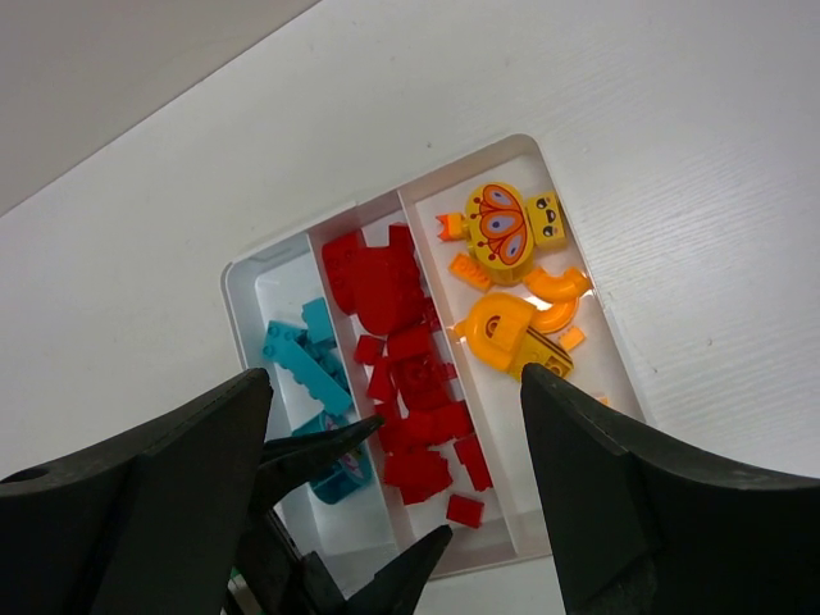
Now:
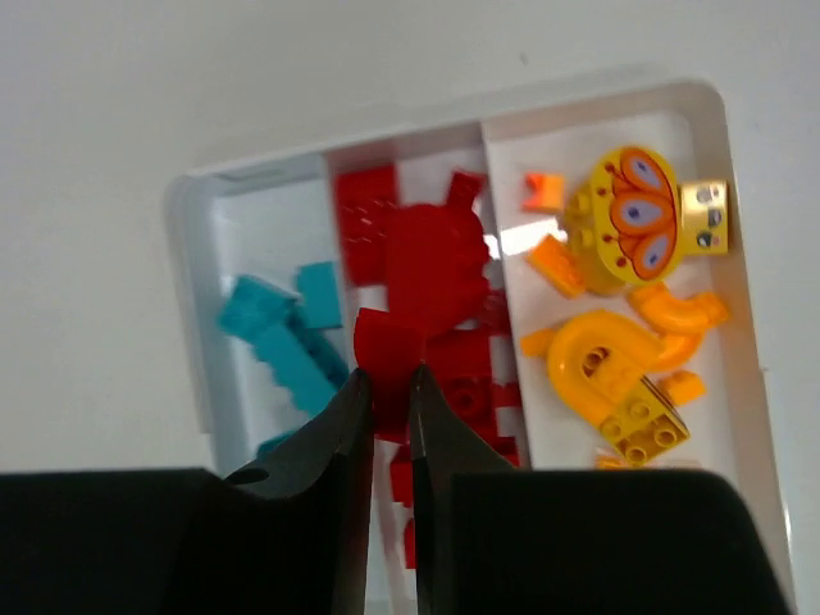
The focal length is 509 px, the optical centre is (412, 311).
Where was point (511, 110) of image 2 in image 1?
[412, 180]
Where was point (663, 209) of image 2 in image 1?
[515, 218]
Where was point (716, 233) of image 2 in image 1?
[555, 225]
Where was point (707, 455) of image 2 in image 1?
[607, 387]
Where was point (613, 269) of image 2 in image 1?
[487, 263]
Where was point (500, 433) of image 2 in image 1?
[454, 399]
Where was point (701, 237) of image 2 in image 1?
[546, 230]
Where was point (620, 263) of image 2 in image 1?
[491, 257]
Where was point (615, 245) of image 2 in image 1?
[486, 247]
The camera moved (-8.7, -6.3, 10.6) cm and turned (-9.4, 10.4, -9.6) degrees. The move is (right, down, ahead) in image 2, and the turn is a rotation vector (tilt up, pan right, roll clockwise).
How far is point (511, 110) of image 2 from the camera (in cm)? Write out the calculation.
Same point in image 1: (412, 180)
Lens distortion: small
Corrected for the turn = (412, 180) rotated by (9.4, -10.4, 9.6) degrees = (347, 78)
Disparity in x = 347 - 511 = -164 px
Pixels from centre = 347 - 412 = -65 px
Depth = (focal length * move right - pixels from centre * move ahead) / disparity = (509 * (-8.7) - (-65) * 10.6) / (-164) = (-4428.3 - (-689)) / (-164) = -3739.3 / (-164) = 22.8 cm
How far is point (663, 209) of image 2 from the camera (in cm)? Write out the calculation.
Same point in image 1: (515, 218)
Lens distortion: small
Corrected for the turn = (515, 218) rotated by (9.4, -10.4, 9.6) degrees = (445, 143)
Disparity in x = 445 - 663 = -218 px
Pixels from centre = 445 - 412 = 33 px
Depth = (focal length * move right - pixels from centre * move ahead) / disparity = (509 * (-8.7) - 33 * 10.6) / (-218) = (-4428.3 - 349.8) / (-218) = -4778.1 / (-218) = 21.9 cm
